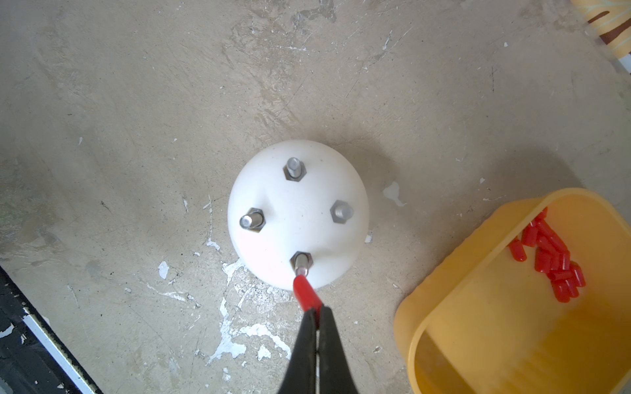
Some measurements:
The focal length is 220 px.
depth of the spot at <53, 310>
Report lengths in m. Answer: 0.240 m
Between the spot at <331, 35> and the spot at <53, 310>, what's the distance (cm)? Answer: 42.5 cm
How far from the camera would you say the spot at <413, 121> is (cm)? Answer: 26.7 cm
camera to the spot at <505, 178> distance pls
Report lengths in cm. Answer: 27.1 cm
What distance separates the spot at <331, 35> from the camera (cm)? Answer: 26.6 cm
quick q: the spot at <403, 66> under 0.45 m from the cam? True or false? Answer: true
